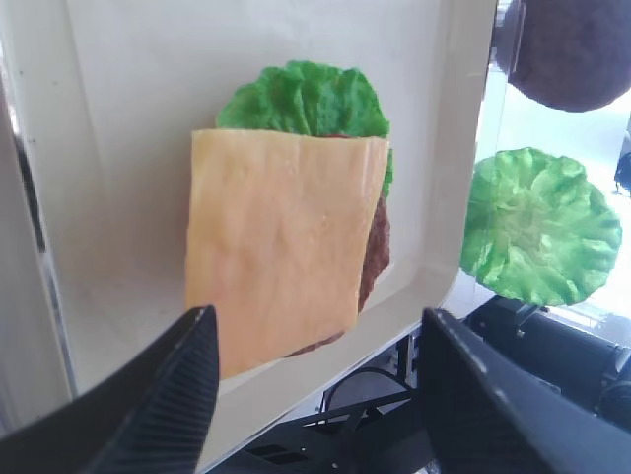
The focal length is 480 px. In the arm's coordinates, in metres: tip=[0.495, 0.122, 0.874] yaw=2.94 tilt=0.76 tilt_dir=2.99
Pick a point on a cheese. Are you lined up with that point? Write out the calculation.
Cheese: at (281, 218)
Spot straight below the gripper: (218, 270)
Error right in the picture ~ 0.024 m
Error up in the picture ~ 0.011 m
Picture right, in the arm's axes = (cos(yaw), sin(yaw)) = (cos(2.94), sin(2.94)) = (-0.980, 0.200)
Picture up, in the arm's axes = (-sin(yaw), cos(yaw)) = (-0.200, -0.980)
Move = error right * picture right + error up * picture up = 0.024 * (-0.980, 0.200) + 0.011 * (-0.200, -0.980) = (-0.026, -0.006) m
New position = tip + move = (0.495, 0.122) + (-0.026, -0.006) = (0.469, 0.116) m
Distance to move = sqrt((-0.026)**2 + (-0.006)**2) = 0.027 m
Lined up (within 0.02 m)? 0.027 >= 0.02, so no
